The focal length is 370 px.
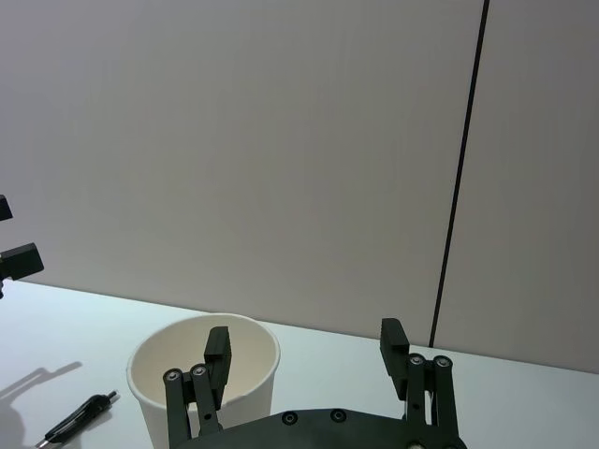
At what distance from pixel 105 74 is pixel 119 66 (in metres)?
0.020

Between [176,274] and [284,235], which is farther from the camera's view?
[176,274]

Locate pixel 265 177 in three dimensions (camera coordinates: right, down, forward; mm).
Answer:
(-34, -50, 390)

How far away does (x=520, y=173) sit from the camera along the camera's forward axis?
32.3 cm

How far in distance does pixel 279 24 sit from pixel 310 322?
317 mm

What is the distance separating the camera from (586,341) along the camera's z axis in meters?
0.359

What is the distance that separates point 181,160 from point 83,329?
0.233 metres

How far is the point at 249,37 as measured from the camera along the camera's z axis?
1.137ft

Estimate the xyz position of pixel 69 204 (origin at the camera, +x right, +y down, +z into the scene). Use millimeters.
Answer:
(-293, -26, 471)

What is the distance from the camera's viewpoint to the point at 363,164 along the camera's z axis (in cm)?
35.8

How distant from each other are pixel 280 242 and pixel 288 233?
0.052ft

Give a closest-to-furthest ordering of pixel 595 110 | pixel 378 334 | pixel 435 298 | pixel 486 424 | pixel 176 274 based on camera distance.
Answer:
pixel 595 110 → pixel 486 424 → pixel 435 298 → pixel 378 334 → pixel 176 274

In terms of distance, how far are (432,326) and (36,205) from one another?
20.41 inches

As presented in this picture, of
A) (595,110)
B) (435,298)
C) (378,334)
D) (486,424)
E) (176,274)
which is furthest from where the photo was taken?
(176,274)

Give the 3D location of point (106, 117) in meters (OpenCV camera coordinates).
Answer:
(-0.217, -0.122, 0.415)

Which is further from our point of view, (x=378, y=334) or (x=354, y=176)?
(x=378, y=334)

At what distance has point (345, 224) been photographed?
0.384 meters

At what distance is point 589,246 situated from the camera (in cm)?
32.8

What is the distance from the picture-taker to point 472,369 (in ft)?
1.234

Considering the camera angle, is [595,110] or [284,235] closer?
[595,110]

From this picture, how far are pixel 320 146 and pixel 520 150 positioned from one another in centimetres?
17.8

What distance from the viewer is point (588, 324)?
1.155 ft

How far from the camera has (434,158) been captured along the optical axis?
1.113ft
